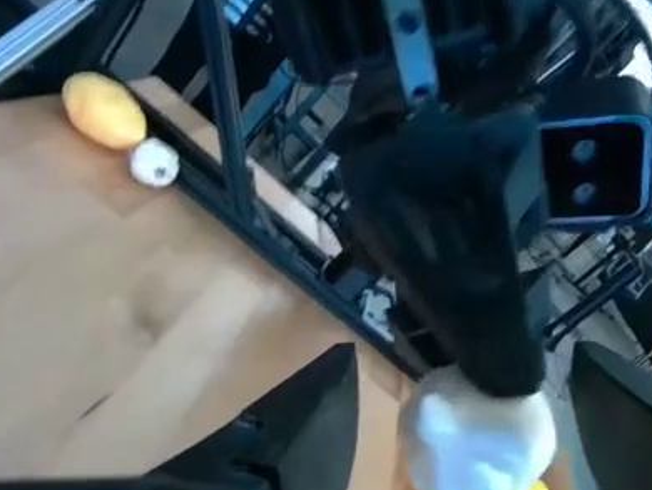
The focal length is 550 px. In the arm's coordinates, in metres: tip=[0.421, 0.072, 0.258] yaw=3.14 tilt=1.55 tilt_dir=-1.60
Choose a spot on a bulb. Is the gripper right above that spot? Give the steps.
Bulb: pixel (478, 447)
Going straight down, the gripper lands: below the image
Gap right in the image ≈ 0.019 m
Gap up in the image ≈ 0.005 m
Image right, in the arm's axes = (cos(yaw), sin(yaw)) = (cos(3.14), sin(3.14)) = (-1.000, 0.002)
Image up, in the arm's axes = (-sin(yaw), cos(yaw)) = (-0.002, -1.000)
Move = gap right × image right + gap up × image up = 0.019 × (-1.000, 0.002) + 0.005 × (-0.002, -1.000) = (-0.019, -0.005) m
Target = tip + move = (0.421, 0.072) + (-0.019, -0.005) = (0.402, 0.067) m
Length of the move = √((-0.019)² + (-0.005)²) = 0.01965 m
Lined up (within 0.02 m)? 0.01965 < 0.02, so yes
